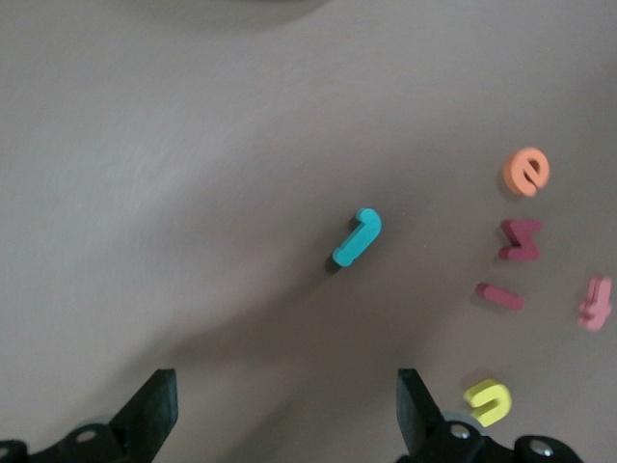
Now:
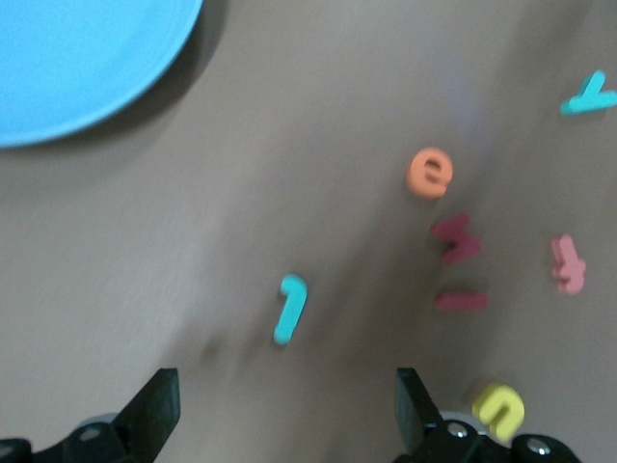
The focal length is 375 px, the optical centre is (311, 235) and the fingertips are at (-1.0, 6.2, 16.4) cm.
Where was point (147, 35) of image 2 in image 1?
out of view
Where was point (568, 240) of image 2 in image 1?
[607, 283]
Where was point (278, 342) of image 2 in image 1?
[337, 262]
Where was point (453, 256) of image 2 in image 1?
[511, 255]
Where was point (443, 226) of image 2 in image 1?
[516, 224]
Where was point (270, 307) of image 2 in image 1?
[335, 231]
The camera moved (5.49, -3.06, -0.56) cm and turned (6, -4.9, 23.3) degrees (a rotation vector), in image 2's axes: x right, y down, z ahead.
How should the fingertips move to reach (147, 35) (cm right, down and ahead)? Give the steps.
In image 1: out of view, so can't triangulate
Estimated depth ≈ 19.9 cm
Right of the camera ≈ -8.8 cm
Down from the camera ≈ -10.8 cm
Offset = (right, down, depth) - fingertips = (-8.8, -10.8, 19.9) - (-1.0, 6.2, 16.4) = (-7.8, -17.0, 3.5) cm
If I closed now, would that point be between the fingertips? no
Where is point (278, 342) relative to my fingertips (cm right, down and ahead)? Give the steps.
In image 1: (337, 262)
Lens distortion: small
Corrected for the turn = (337, 262) rotated by (-6, 4.9, -23.3) degrees = (386, 282)
Shift in x = 386 - 278 = 108 px
Pixels from centre = 386 - 311 = 75 px
Depth = (focal length * move right - pixels from centre * move ahead) / shift = (375 * 5.49 - 75 * (-0.56)) / 108 = (2058.75 - (-42)) / 108 = 2100.75 / 108 = 19.5 cm
Right of the camera = (x - centre x) * depth / focal length = (278 - 311) * 19.5 / 375 = -1.7 cm
Down from the camera = (y - centre y) * depth / focal length = (342 - 235) * 19.5 / 375 = 5.6 cm
Offset = (right, down, depth) - fingertips = (-1.7, 5.6, 19.5) - (-1.0, 6.2, 16.4) = (-0.7, -0.6, 3.1) cm
If I closed now, would that point be between the fingertips? no
